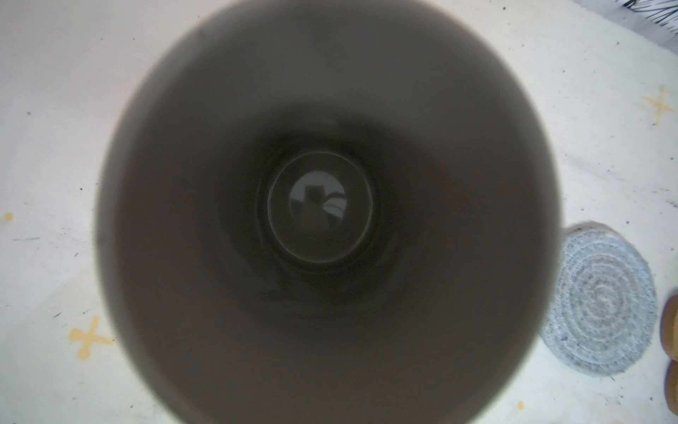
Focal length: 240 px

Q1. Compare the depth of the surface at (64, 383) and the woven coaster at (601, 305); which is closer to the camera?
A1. surface at (64, 383)

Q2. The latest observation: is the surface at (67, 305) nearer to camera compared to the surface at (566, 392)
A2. yes

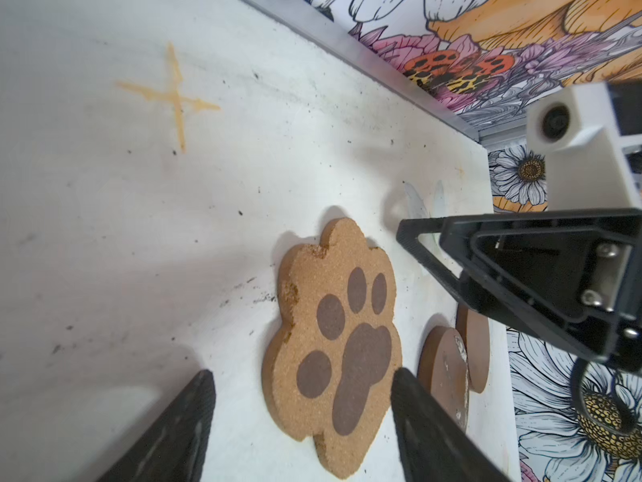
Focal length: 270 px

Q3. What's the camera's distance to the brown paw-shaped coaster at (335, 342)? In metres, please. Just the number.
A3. 0.146

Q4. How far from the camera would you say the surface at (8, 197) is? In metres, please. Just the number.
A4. 0.062

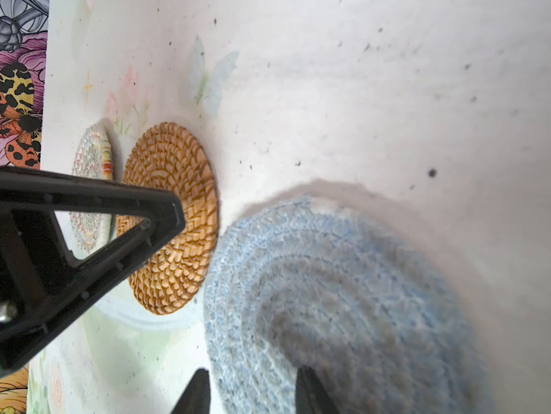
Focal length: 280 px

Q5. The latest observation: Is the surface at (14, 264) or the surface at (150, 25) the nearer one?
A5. surface at (14, 264)

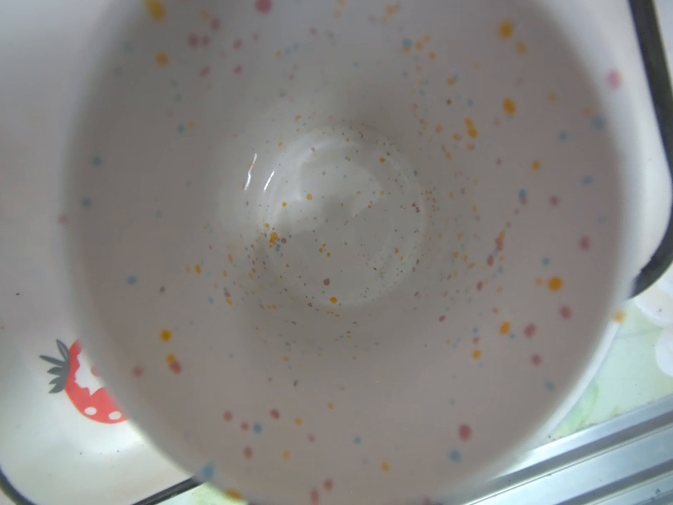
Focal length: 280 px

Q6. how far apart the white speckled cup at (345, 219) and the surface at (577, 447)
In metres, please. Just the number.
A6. 0.190

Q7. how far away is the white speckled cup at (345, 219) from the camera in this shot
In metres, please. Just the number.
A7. 0.124

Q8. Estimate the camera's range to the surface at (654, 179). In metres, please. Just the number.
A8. 0.130

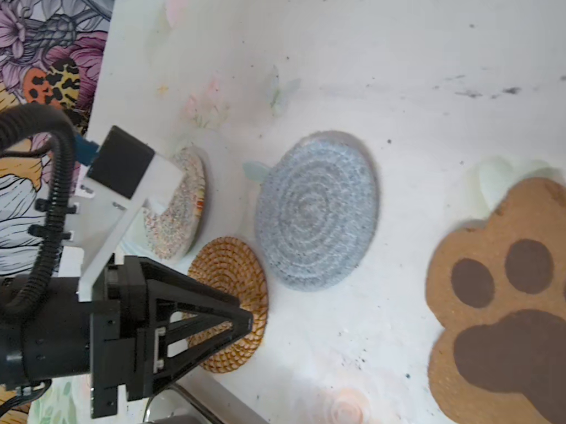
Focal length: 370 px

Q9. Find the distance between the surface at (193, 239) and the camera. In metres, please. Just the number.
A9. 0.358

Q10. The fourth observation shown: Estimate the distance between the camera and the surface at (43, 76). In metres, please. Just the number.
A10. 0.130

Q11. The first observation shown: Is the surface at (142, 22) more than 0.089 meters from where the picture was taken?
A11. yes

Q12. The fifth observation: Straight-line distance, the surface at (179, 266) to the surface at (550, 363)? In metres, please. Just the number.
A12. 0.314

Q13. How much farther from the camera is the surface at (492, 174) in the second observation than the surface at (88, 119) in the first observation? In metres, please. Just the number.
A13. 0.446

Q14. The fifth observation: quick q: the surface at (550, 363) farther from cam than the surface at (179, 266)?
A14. no

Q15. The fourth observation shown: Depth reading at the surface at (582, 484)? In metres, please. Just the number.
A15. 0.171

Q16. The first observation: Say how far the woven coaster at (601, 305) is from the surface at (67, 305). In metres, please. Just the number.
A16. 0.369

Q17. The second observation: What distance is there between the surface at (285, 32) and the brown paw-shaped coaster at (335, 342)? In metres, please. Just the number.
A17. 0.155

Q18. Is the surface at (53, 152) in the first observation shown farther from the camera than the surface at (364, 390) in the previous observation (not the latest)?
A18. yes

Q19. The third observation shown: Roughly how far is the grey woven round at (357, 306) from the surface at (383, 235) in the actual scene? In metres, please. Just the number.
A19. 0.022

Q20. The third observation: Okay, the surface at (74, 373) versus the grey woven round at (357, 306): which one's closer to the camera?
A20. grey woven round at (357, 306)

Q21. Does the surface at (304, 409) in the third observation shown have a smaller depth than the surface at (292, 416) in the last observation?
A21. yes

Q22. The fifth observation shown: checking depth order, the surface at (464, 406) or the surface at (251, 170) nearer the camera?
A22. surface at (464, 406)

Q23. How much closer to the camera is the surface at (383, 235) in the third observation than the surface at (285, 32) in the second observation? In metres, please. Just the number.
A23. 0.055

